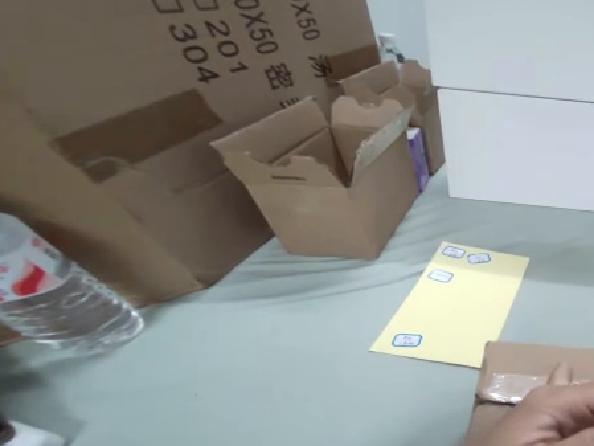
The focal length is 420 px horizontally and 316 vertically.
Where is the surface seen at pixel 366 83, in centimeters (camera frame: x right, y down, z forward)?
(9.3, -28.3, 70.7)

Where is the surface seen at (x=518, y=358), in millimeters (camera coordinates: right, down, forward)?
(118, 111, 232)

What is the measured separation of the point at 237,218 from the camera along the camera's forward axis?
649 mm

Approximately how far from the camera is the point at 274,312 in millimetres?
539

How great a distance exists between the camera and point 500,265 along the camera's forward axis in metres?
0.495

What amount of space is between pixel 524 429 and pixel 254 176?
0.439m

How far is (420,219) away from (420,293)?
18.7cm

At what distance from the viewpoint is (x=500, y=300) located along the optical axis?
1.474 feet

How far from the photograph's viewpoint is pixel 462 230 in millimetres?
583

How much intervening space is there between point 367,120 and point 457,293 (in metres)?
0.356

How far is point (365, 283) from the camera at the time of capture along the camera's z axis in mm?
535

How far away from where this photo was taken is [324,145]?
70.1cm

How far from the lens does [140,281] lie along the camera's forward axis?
0.572 meters

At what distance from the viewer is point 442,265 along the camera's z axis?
521 mm

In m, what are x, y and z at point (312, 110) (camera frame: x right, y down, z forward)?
(0.019, -0.197, 0.651)
